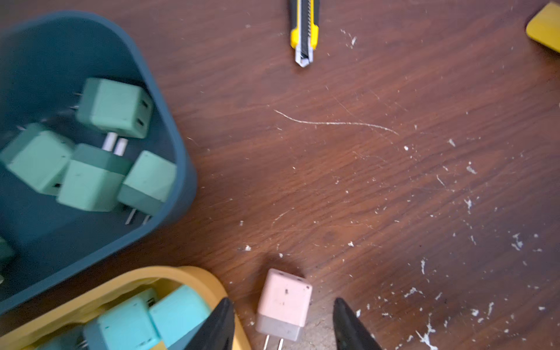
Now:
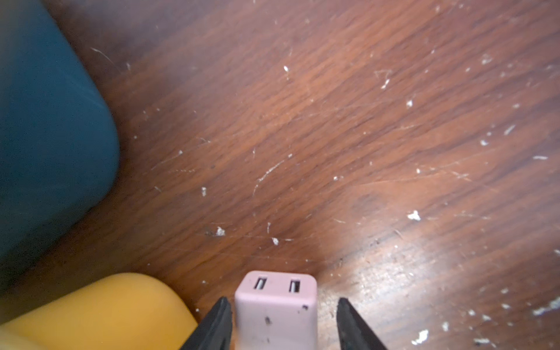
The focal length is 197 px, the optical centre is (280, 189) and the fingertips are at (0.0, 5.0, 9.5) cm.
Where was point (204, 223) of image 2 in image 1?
[238, 242]
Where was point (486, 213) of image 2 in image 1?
[380, 244]
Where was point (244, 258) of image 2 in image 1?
[260, 266]
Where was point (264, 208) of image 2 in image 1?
[276, 235]
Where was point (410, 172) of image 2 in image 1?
[348, 222]
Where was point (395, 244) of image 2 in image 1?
[343, 259]
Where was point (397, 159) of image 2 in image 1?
[343, 215]
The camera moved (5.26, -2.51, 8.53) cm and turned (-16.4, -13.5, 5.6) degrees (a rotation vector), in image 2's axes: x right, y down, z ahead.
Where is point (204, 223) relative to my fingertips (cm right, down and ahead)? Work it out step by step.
In image 1: (238, 242)
Lens distortion: small
Without the rotation = (238, 242) rotated by (16.4, 13.5, -5.6) degrees = (288, 185)
Disparity in x = 288 − 204 = 84 px
Pixels from centre = 288 − 280 = 8 px
Depth = (focal length × move right − pixels from centre × move ahead) ÷ disparity = (197 × 5.26 − 8 × 8.53) ÷ 84 = (1036.22 − 68.24) ÷ 84 = 967.98 ÷ 84 = 11.5 cm
Right of the camera = (x − centre x) × depth ÷ focal length = (204 − 280) × 11.5 ÷ 197 = -4.4 cm
Down from the camera = (y − centre y) × depth ÷ focal length = (223 − 189) × 11.5 ÷ 197 = 2.0 cm
From the fingertips = (right, down, depth) − fingertips = (-4.4, 2.0, 11.5) − (0.0, 5.0, 9.5) = (-4.4, -3.0, 2.0) cm
Between the fingers? no
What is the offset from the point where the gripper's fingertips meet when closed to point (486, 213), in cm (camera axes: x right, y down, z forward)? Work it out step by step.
In image 1: (380, 244)
Lens distortion: small
Without the rotation = (380, 244) rotated by (16.4, 13.5, -5.6) degrees = (446, 177)
Disparity in x = 446 − 486 = -40 px
Pixels from centre = 446 − 280 = 166 px
Depth = (focal length × move right − pixels from centre × move ahead) ÷ disparity = (197 × 5.26 − 166 × 8.53) ÷ (-40) = (1036.22 − 1415.98) ÷ (-40) = -379.76 ÷ (-40) = 9.5 cm
Right of the camera ≈ 10.0 cm
Down from the camera ≈ 1.0 cm
From the fingertips = (right, down, depth) − fingertips = (10.0, 1.0, 9.5) − (0.0, 5.0, 9.5) = (10.0, -4.0, 0.0) cm
Between the fingers? no
